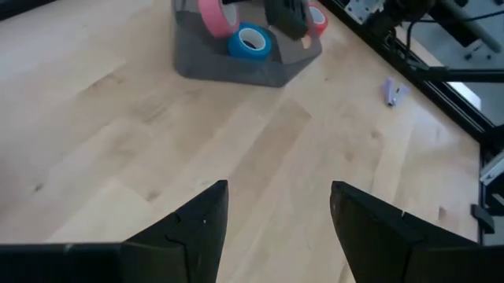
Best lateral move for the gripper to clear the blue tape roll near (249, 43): right.
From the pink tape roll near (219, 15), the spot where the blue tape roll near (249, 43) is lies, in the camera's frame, 0.034 m to the right, 0.011 m down and 0.057 m forward.
